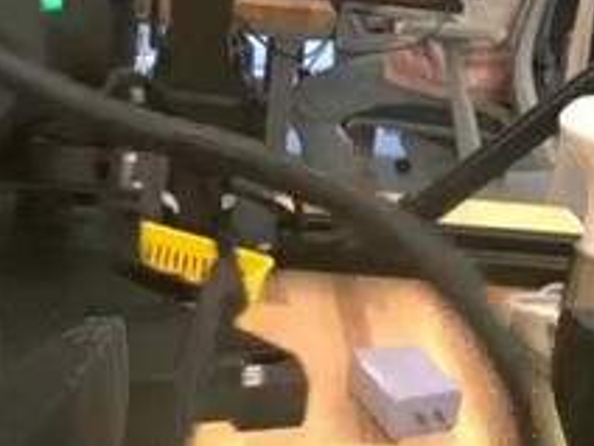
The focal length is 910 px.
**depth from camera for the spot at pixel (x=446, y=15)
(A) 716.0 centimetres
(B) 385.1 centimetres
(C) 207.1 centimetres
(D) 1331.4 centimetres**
C

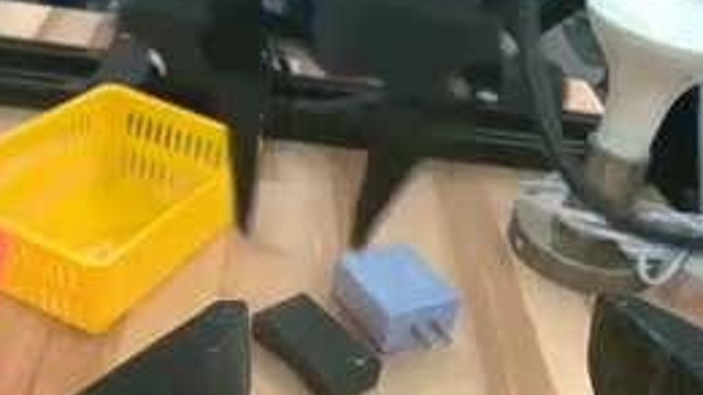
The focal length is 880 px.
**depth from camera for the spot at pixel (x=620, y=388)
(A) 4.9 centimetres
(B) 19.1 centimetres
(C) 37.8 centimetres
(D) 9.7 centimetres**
D

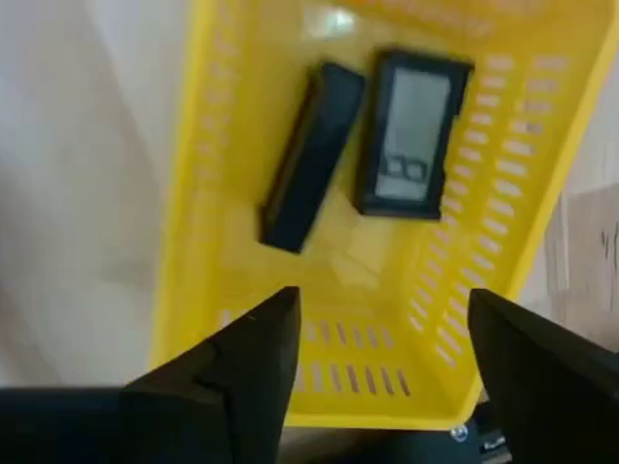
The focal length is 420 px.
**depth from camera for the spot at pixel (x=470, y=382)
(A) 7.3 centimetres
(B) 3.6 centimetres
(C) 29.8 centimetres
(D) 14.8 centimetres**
D

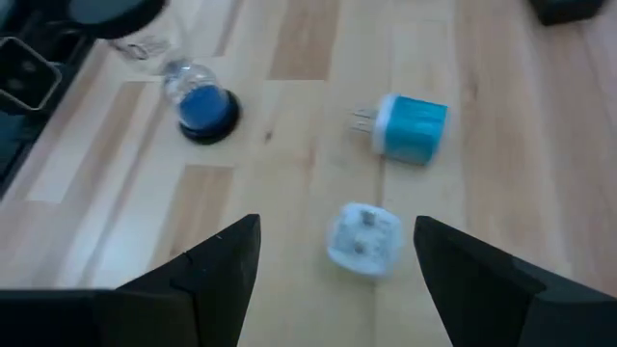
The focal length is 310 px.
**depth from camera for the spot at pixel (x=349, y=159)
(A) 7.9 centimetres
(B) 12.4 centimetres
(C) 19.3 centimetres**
C

